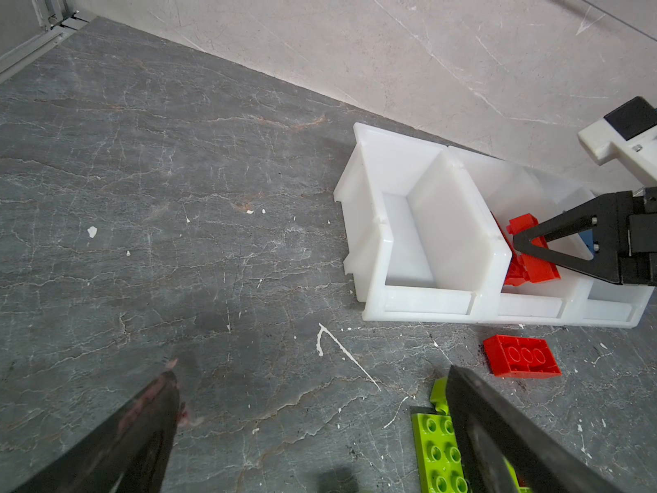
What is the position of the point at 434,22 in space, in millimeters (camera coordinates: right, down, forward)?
(161, -319, 414)

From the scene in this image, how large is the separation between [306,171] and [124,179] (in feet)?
0.62

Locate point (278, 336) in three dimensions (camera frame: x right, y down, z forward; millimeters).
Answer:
(-42, 68, 226)

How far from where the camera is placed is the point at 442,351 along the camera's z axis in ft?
0.90

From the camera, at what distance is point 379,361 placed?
0.804 ft

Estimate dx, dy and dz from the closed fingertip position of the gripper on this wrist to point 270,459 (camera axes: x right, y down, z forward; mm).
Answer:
(-33, 83, 88)

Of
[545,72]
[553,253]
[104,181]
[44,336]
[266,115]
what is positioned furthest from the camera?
[545,72]

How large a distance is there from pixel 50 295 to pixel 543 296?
460 millimetres

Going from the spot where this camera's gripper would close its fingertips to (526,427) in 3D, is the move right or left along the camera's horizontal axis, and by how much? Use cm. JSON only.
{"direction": "right", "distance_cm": 5.2}

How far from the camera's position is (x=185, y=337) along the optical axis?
0.663 ft

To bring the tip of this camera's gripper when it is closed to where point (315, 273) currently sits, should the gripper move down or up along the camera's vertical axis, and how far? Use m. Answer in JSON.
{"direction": "up", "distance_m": 0.023}

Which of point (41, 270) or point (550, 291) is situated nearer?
point (41, 270)

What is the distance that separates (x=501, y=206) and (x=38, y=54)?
595 mm

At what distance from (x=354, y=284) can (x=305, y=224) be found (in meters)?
0.08

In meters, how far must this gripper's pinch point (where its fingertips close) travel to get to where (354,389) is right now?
0.14

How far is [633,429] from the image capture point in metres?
0.30

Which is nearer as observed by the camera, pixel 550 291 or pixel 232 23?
pixel 550 291

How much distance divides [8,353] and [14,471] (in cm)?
6.2

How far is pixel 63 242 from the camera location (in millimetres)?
205

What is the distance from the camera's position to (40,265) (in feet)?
0.63

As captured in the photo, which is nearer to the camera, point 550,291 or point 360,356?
point 360,356

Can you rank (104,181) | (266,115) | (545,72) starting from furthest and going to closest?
(545,72) → (266,115) → (104,181)

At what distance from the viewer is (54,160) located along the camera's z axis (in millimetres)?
236

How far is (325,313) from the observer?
251 millimetres

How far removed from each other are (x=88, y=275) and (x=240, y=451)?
0.531 ft

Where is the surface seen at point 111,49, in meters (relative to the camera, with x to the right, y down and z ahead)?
(-0.286, -0.241, 0.338)

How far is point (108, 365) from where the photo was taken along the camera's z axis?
0.585 feet
